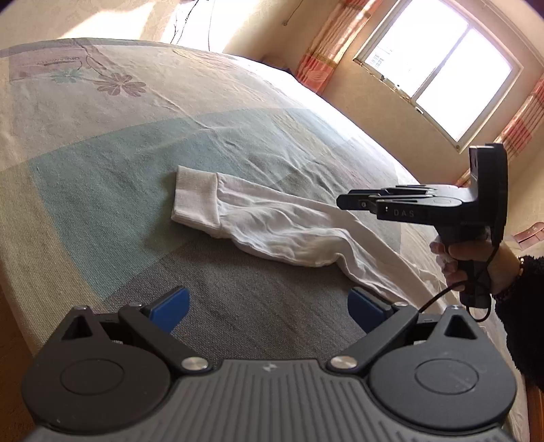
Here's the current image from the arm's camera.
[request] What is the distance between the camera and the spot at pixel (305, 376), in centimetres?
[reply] 5.5 centimetres
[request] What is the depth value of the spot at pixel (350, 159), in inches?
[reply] 24.6 inches
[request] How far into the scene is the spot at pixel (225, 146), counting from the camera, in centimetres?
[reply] 34.0 centimetres
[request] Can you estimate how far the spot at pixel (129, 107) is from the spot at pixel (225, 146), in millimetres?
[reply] 156 millimetres
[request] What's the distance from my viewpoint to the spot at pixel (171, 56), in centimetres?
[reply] 53.5 centimetres
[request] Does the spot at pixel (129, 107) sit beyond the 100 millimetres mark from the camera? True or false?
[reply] true
